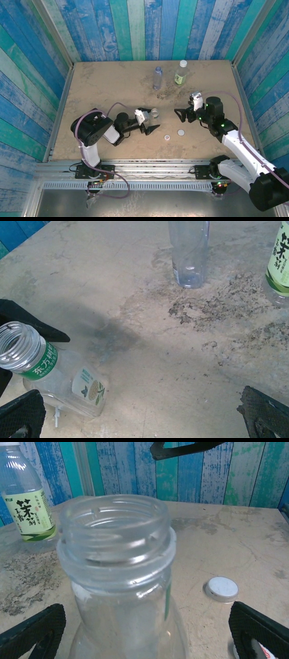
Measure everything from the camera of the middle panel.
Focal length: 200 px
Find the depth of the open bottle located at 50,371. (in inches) 7.5 inches.
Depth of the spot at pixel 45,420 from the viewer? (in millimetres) 284 millimetres.
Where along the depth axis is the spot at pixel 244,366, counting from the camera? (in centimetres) 26.9 centimetres.
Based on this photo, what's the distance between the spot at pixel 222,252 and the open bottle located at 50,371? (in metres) 0.377 metres.
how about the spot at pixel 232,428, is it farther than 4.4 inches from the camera Yes.
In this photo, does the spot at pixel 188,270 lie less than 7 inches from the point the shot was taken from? No.
